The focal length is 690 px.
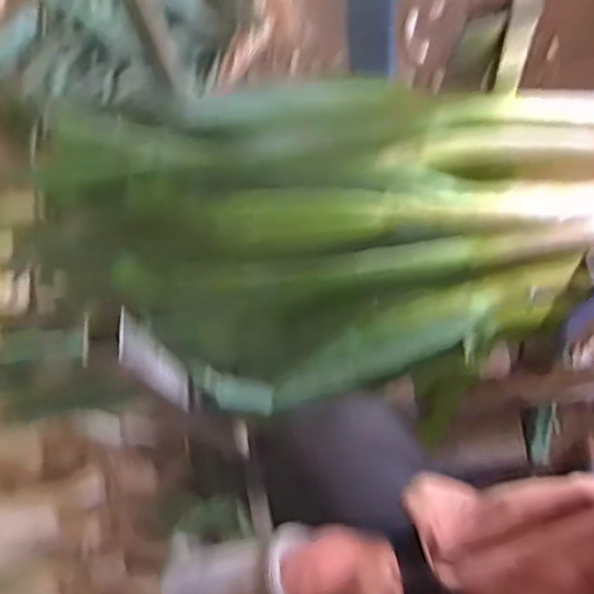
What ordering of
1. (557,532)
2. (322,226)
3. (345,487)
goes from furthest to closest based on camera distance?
(322,226) > (345,487) > (557,532)

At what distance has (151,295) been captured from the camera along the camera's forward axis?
0.62m

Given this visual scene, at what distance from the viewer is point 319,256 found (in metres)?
0.64

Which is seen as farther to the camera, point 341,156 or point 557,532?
point 341,156

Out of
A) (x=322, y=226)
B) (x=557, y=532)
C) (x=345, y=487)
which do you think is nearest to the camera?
(x=557, y=532)

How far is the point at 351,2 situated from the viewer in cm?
74.0

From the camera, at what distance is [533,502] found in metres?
0.39

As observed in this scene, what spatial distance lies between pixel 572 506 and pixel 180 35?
1006 mm

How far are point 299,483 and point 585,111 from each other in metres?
0.51

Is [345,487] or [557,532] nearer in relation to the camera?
[557,532]

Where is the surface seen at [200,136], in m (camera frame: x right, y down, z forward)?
(-0.088, -0.150, 0.652)

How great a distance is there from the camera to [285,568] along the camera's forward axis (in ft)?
1.35

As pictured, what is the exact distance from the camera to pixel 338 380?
603mm

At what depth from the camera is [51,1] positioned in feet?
3.60

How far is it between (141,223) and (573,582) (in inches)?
18.46

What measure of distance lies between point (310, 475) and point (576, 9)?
1.01 meters

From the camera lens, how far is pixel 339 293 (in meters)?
0.63

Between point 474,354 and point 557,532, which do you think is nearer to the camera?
point 557,532

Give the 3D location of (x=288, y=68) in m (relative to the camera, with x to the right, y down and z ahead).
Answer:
(-0.012, -0.400, 1.210)

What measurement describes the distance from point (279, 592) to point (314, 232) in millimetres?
331

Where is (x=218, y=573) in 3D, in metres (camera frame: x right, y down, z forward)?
(-0.047, 0.168, 0.423)

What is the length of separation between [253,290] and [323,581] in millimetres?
296

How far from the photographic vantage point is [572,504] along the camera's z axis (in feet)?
1.23
